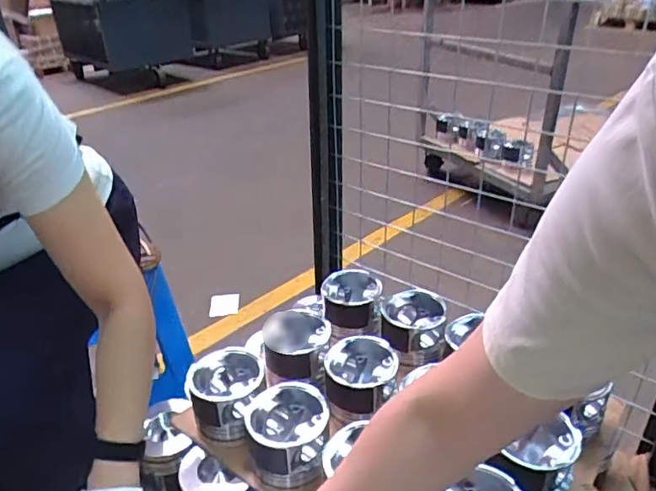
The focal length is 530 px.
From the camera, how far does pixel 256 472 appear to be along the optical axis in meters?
0.73

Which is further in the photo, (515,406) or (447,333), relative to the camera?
(447,333)

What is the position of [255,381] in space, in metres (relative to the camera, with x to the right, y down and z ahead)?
(-0.107, 0.201, 0.777)

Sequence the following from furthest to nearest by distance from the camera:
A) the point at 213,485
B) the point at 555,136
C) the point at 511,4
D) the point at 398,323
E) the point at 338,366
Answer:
the point at 555,136 > the point at 398,323 > the point at 338,366 > the point at 213,485 > the point at 511,4

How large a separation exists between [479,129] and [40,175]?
1.60 m

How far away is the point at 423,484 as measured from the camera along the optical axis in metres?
0.45

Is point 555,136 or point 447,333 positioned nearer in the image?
point 447,333

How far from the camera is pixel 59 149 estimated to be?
54.9 centimetres

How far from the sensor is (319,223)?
1104 millimetres

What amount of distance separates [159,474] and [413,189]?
62.7 centimetres

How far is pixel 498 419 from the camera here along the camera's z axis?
1.329 feet

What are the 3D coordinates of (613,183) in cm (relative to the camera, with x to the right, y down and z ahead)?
(13.2, -2.9, 24.4)

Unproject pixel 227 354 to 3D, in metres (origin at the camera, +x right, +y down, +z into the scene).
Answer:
(-0.158, 0.171, 0.831)

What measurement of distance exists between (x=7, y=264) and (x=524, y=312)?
0.69 metres

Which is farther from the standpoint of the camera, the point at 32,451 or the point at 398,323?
the point at 398,323

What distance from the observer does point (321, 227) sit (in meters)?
1.11

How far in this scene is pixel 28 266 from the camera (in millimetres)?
721

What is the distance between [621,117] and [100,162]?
0.77 meters

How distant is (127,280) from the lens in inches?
26.30

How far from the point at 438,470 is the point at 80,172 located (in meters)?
0.48

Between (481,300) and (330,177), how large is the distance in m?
0.36

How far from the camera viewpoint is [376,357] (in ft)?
2.78

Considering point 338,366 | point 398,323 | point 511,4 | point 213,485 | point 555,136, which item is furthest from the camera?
point 555,136
